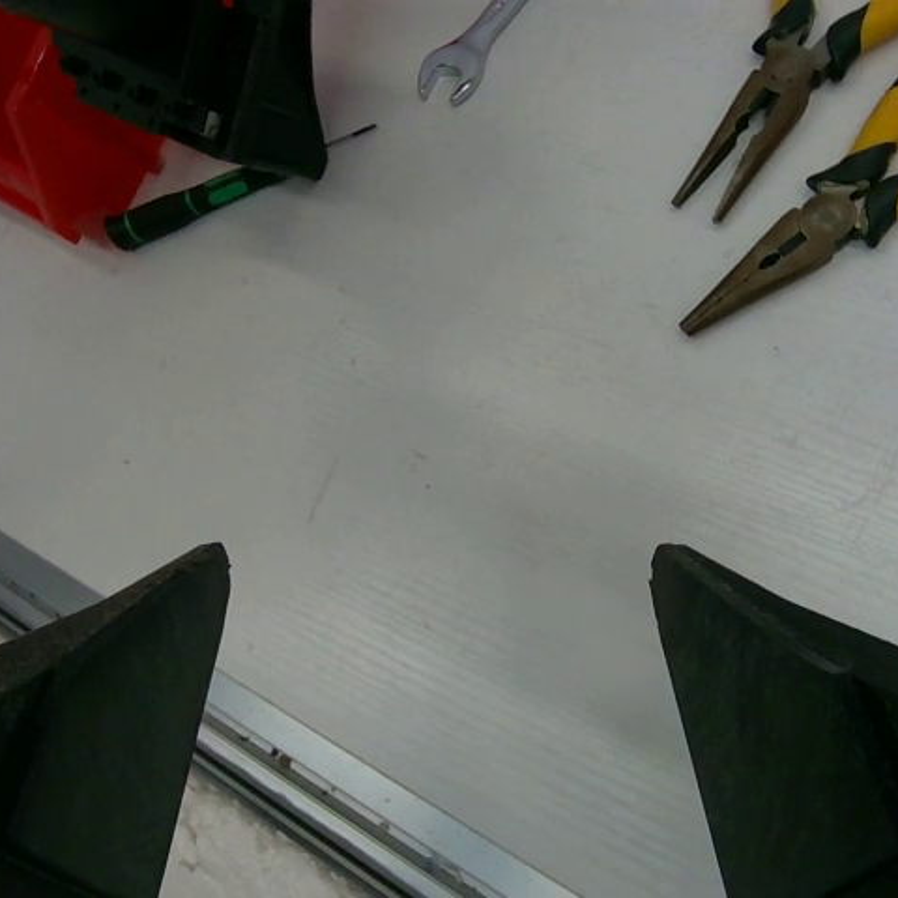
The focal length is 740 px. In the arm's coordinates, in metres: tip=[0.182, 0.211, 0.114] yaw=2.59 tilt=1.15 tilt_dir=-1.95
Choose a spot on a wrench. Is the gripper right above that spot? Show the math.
Wrench: pixel (463, 57)
Spot straight below the gripper: (571, 607)
Error right in the picture ≈ -0.031 m
Error up in the picture ≈ 0.243 m
Picture right, in the arm's axes = (cos(yaw), sin(yaw)) = (cos(2.59), sin(2.59)) = (-0.852, 0.524)
Picture up, in the arm's axes = (-sin(yaw), cos(yaw)) = (-0.524, -0.852)
Move = error right × picture right + error up × picture up = -0.031 × (-0.852, 0.524) + 0.243 × (-0.524, -0.852) = (-0.101, -0.223) m
New position = tip + move = (0.182, 0.211) + (-0.101, -0.223) = (0.081, -0.012) m
Length of the move = √((-0.101)² + (-0.223)²) = 0.245 m
Lined up (within 0.02 m)? 0.245 ≥ 0.02, so no
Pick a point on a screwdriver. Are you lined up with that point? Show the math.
Screwdriver: pixel (156, 219)
Spot straight below the gripper: (571, 607)
Error right in the picture ≈ -0.192 m
Error up in the picture ≈ 0.195 m
Picture right, in the arm's axes = (cos(yaw), sin(yaw)) = (cos(2.59), sin(2.59)) = (-0.852, 0.524)
Picture up, in the arm's axes = (-sin(yaw), cos(yaw)) = (-0.524, -0.852)
Move = error right × picture right + error up × picture up = -0.192 × (-0.852, 0.524) + 0.195 × (-0.524, -0.852) = (0.061, -0.267) m
New position = tip + move = (0.182, 0.211) + (0.061, -0.267) = (0.243, -0.056) m
Length of the move = √(0.061² + (-0.267)²) = 0.274 m
Lined up (within 0.02 m)? 0.274 ≥ 0.02, so no
